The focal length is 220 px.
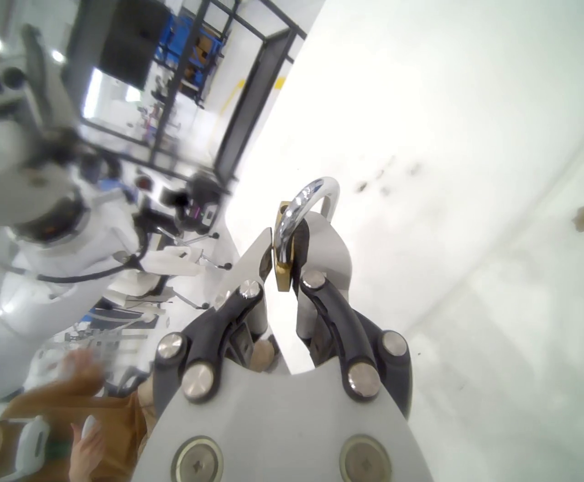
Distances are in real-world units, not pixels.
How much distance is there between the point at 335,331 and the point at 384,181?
0.159 metres

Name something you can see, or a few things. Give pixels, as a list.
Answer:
- chrome shackle (303, 201)

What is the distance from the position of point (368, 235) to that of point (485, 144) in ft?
0.335

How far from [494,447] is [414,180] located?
172 mm

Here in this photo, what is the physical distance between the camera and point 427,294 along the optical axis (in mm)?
148

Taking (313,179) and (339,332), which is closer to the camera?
(339,332)

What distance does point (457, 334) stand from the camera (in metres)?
0.130

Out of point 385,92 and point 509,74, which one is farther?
point 385,92

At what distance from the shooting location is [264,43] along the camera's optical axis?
1020mm

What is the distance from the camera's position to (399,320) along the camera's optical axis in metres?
0.158

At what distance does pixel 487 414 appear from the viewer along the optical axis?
4.30 inches

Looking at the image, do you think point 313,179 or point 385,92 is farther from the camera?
point 313,179

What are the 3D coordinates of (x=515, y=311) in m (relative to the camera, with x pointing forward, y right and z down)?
(0.111, 0.125, 0.043)

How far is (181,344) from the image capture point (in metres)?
0.067

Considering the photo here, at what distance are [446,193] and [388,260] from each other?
6.4cm

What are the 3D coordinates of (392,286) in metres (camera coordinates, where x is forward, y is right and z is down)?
(0.168, 0.081, 0.042)

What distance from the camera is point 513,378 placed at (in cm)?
10.5

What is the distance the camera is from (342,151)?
238mm
